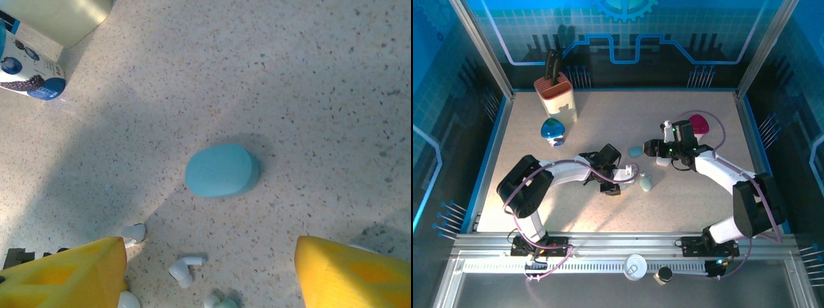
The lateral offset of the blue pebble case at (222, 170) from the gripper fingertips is one centimetre to the right.
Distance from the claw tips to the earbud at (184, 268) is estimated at thirteen centimetres.
